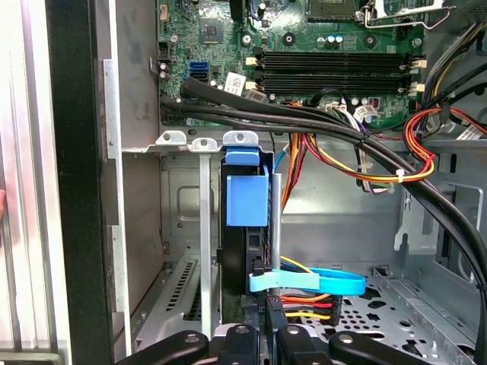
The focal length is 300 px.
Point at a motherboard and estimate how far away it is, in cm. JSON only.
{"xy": [286, 49], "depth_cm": 27.6}
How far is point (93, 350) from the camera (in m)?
0.145
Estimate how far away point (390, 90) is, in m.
0.277
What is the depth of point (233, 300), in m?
0.163
